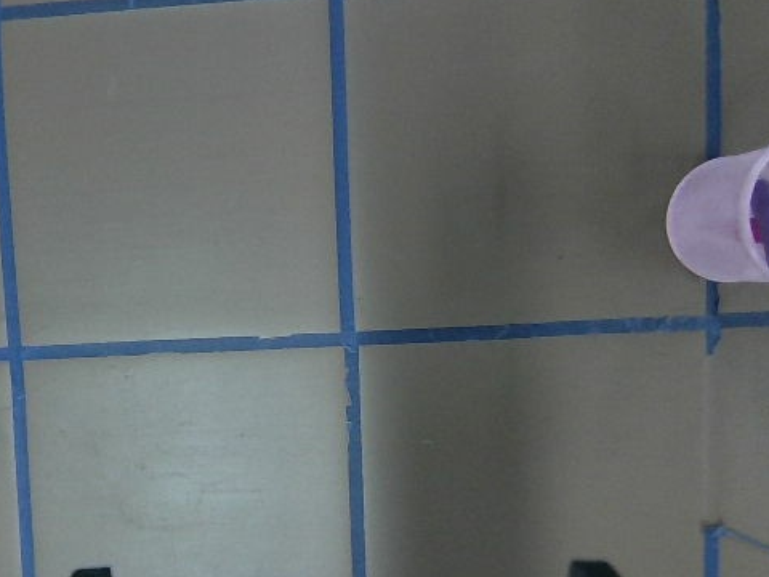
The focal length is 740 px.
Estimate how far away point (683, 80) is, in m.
0.487
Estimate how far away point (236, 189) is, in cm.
51.7
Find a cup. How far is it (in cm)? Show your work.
Position in the image: (715, 231)
Opposite edges: (726, 157), (726, 282)
Span in pixels = 282 − 157 = 125 px
Physical span ≈ 7.5 cm
Depth = focal length × physical span / span in pixels = 740 × 7.5 / 125 = 44.4 cm
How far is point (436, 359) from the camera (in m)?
0.513
